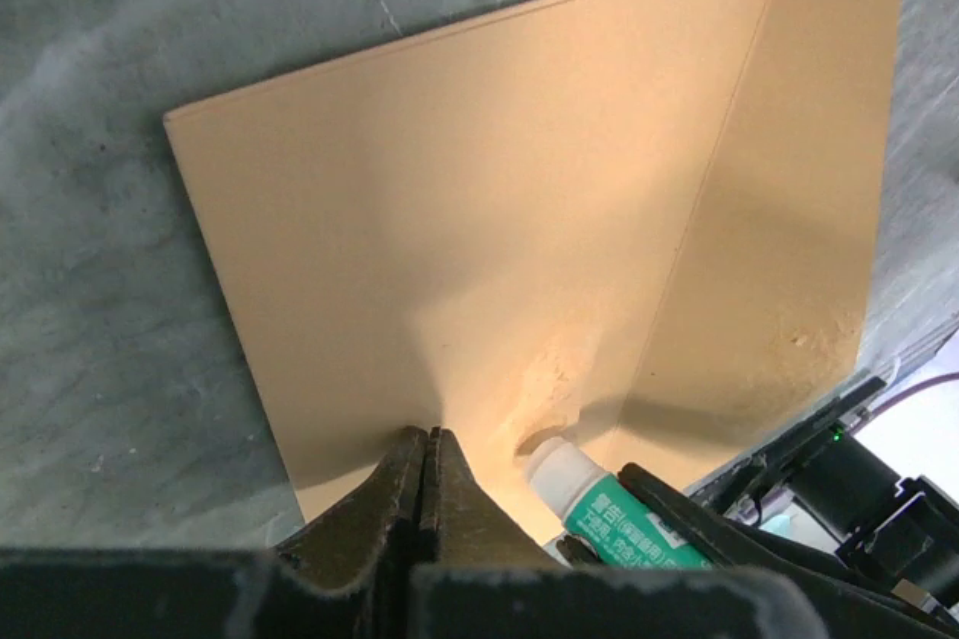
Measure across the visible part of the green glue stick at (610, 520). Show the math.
True size ~ 1.6 cm
Edge pixels: (590, 544), (632, 497)
Apparent size = sqrt((632 - 590)**2 + (544 - 497)**2) = 63 px
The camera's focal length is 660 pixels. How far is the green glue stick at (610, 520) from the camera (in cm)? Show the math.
Distance from the camera = focal length * true size / apparent size = 660 * 1.6 / 63 = 16.8 cm
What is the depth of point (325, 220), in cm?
9.5
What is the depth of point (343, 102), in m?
0.084
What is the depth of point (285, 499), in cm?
14.0
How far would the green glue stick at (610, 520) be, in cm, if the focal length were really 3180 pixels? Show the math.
Distance from the camera = focal length * true size / apparent size = 3180 * 1.6 / 63 = 80.8 cm
